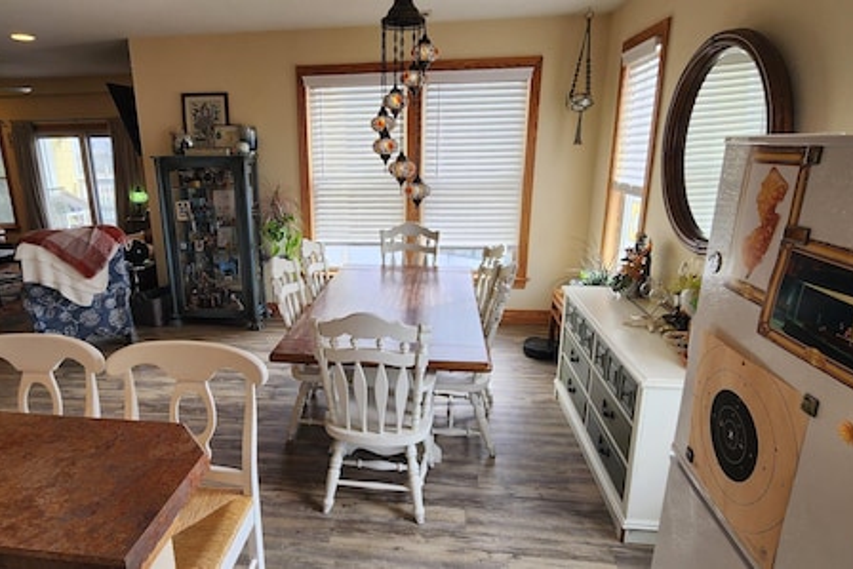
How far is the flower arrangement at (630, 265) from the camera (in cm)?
274.2
